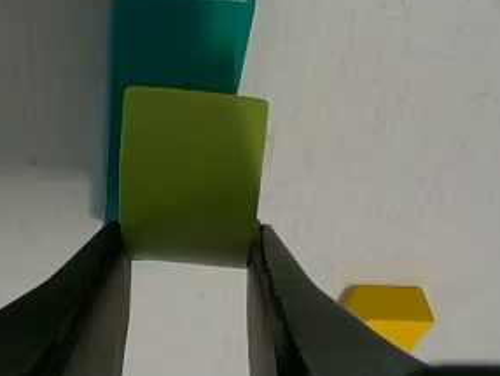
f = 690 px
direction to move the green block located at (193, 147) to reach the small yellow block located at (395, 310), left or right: right
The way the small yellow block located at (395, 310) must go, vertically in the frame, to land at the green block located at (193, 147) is up.
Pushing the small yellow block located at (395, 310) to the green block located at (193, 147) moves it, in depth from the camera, closer
